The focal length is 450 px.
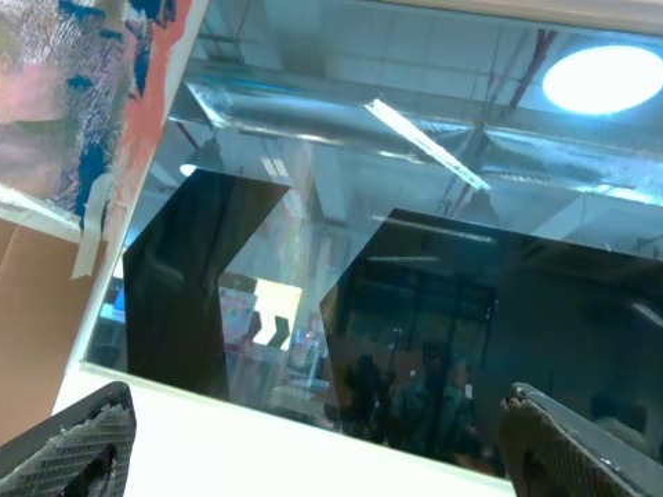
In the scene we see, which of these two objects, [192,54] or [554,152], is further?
[192,54]

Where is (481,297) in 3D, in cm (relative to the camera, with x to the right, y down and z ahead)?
(27.1, 8.9, 82.5)

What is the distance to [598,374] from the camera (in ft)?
2.581

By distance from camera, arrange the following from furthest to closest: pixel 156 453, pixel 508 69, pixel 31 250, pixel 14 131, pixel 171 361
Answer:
pixel 508 69 > pixel 171 361 > pixel 156 453 > pixel 31 250 > pixel 14 131

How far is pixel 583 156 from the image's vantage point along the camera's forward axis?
0.886 metres

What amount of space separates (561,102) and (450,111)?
0.735 ft

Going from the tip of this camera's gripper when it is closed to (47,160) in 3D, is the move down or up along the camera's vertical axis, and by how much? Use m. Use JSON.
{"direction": "up", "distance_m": 0.167}

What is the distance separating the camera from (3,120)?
57.5 cm

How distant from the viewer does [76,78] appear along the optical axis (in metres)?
0.683

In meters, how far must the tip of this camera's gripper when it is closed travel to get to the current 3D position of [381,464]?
0.726

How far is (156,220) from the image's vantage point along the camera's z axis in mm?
895

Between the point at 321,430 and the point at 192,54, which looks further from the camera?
the point at 192,54

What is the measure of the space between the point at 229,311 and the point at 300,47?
0.592 metres

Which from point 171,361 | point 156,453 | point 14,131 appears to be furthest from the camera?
point 171,361

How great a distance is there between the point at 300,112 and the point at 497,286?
0.520 metres

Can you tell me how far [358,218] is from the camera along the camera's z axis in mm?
868

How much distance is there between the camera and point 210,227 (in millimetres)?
882

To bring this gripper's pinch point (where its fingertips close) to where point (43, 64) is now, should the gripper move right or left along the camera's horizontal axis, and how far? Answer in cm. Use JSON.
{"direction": "left", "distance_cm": 40.7}

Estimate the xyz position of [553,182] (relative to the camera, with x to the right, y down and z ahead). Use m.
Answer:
(0.423, -0.126, 0.872)

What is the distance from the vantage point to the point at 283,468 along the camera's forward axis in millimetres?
744

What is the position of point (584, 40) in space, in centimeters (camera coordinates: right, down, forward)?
(53.4, -43.9, 96.0)

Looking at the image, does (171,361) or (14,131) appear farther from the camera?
(171,361)

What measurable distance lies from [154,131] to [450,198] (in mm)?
616

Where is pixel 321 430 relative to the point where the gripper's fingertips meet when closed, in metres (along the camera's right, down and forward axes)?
(-0.014, 0.285, 0.690)

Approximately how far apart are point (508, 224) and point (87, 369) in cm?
83.7

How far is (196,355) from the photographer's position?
0.833 metres

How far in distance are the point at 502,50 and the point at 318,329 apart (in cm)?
70.0
